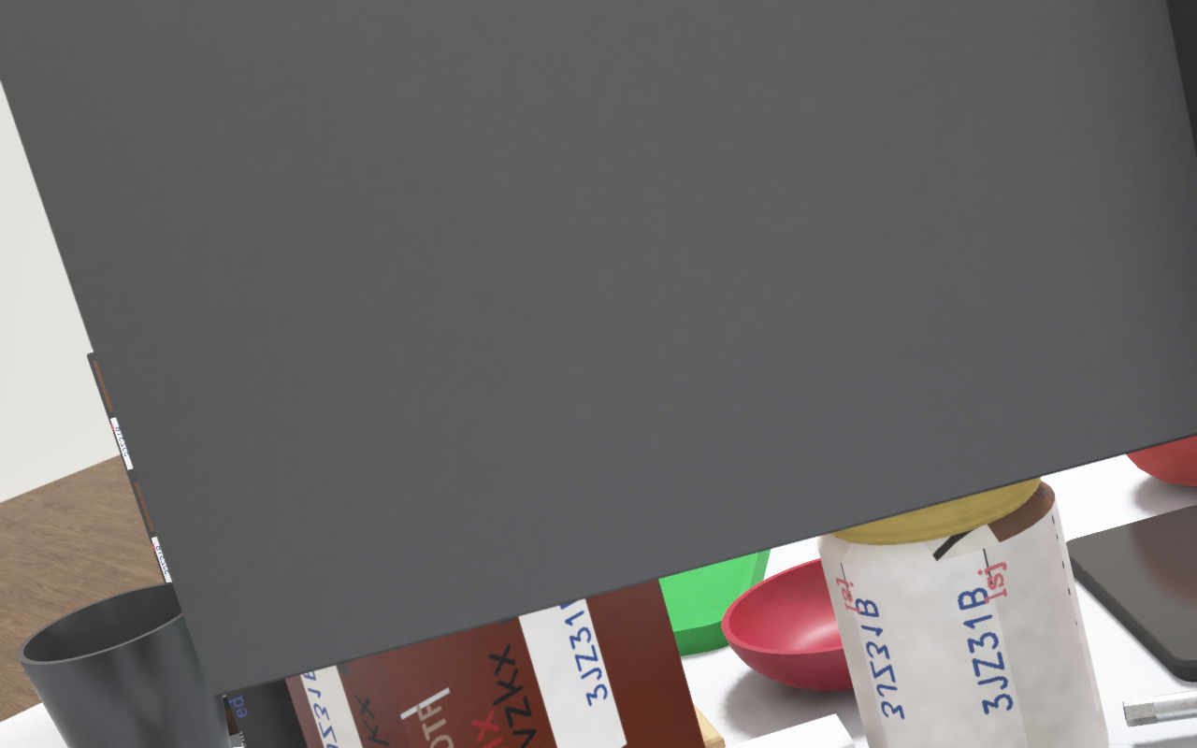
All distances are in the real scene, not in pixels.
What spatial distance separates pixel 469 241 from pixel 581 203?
0.03m

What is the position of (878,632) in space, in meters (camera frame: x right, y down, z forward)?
(0.089, 0.082, 0.561)

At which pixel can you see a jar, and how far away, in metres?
[966,625], 0.548 metres

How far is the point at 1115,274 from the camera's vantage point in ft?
1.37

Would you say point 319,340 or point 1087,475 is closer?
point 319,340

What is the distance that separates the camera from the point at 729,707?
0.71m

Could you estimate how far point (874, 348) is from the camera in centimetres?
42.0

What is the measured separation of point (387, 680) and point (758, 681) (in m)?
0.28

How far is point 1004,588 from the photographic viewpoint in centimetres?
54.7

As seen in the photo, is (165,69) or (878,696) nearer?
(165,69)

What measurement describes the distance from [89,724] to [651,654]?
1.030 feet

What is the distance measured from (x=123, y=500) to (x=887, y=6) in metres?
4.43

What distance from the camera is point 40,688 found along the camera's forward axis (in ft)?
2.42

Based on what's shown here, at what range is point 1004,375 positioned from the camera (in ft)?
1.39

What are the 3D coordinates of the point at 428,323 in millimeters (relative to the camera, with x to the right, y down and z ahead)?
(-40, -12, 416)

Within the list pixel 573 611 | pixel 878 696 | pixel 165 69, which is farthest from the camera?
pixel 878 696

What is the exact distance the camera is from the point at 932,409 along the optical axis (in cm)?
42.4

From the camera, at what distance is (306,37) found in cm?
40.1
